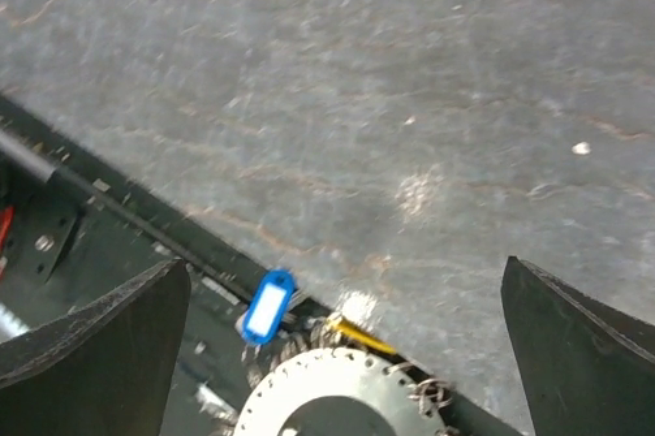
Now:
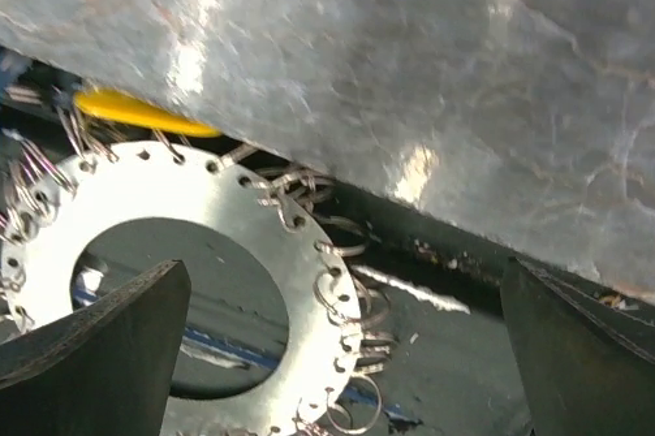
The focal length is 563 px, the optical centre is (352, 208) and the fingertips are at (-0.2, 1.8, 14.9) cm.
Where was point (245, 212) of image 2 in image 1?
[398, 402]
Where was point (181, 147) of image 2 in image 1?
[373, 356]
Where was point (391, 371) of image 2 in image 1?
out of view
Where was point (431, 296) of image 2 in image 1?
out of view
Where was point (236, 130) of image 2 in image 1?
[405, 352]
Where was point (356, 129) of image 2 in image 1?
[471, 361]
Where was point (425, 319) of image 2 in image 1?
out of view
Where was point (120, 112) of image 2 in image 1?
[347, 330]
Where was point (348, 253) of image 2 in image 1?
out of view
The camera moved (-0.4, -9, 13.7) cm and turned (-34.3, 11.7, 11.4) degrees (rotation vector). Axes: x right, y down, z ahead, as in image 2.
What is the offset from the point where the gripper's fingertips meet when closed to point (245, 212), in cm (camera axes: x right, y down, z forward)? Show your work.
Match in image 1: (398, 402)
Lens distortion: small
Corrected for the turn = (398, 402) rotated by (34.3, -11.7, -11.4) degrees = (283, 54)
Shift in y = 54 - 212 = -158 px
Pixels from centre = 54 - 208 = -154 px
Depth = (focal length · move down - pixels from centre · move ahead) / shift = (563 · (-9) - (-154) · 13.7) / (-158) = (-5067 - (-2109.8)) / (-158) = -2957.2 / (-158) = 18.7 cm
Right of the camera = (x - centre x) · depth / focal length = (245 - 352) · 18.7 / 563 = -3.6 cm
Down from the camera = (y - centre y) · depth / focal length = (212 - 208) · 18.7 / 563 = 0.1 cm
From the fingertips = (right, down, depth) - fingertips = (-3.6, 0.1, 18.7) - (-0.2, 1.8, 14.9) = (-3.4, -1.7, 3.8) cm
Between the fingers? no
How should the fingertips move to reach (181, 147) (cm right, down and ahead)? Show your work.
Match in image 1: (373, 356)
Lens distortion: small
Corrected for the turn = (373, 356) rotated by (34.3, -11.7, -11.4) degrees = (248, 14)
Shift in y = 14 - 147 = -133 px
Pixels from centre = 14 - 208 = -194 px
Depth = (focal length · move down - pixels from centre · move ahead) / shift = (563 · (-9) - (-194) · 13.7) / (-133) = (-5067 - (-2657.8)) / (-133) = -2409.2 / (-133) = 18.1 cm
Right of the camera = (x - centre x) · depth / focal length = (181 - 352) · 18.1 / 563 = -5.5 cm
Down from the camera = (y - centre y) · depth / focal length = (147 - 208) · 18.1 / 563 = -2.0 cm
From the fingertips = (right, down, depth) - fingertips = (-5.5, -2.0, 18.1) - (-0.2, 1.8, 14.9) = (-5.3, -3.8, 3.2) cm
Between the fingers? no
